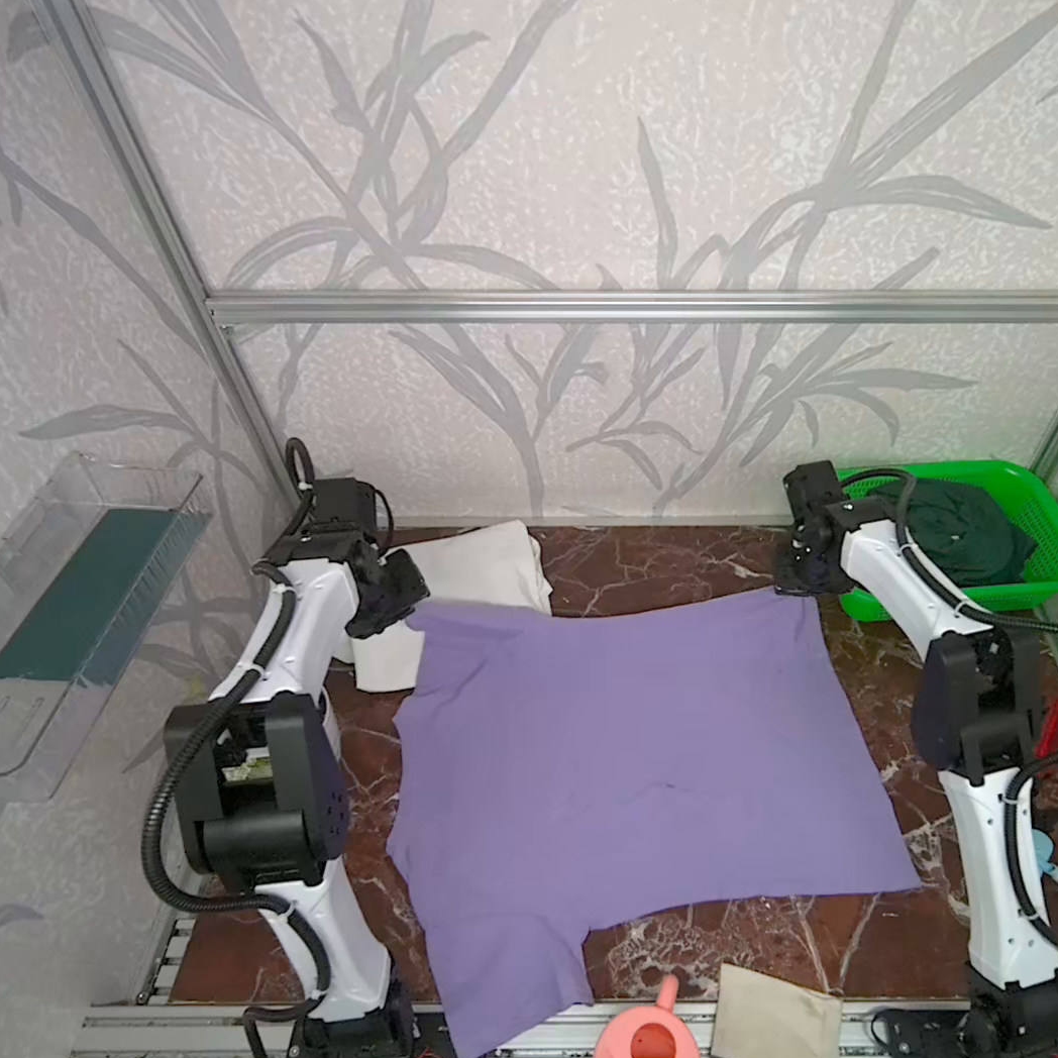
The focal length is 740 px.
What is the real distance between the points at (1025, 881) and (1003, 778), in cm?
9.0
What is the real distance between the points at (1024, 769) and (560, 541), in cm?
77.9
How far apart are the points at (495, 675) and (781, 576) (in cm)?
41.8
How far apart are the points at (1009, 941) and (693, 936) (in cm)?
32.5
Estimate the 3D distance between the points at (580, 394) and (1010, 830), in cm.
78.8
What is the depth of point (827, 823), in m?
0.912
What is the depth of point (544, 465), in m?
1.205
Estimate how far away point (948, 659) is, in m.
0.620
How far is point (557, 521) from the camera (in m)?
1.273
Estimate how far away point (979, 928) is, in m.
0.681
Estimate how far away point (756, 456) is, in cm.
120.5
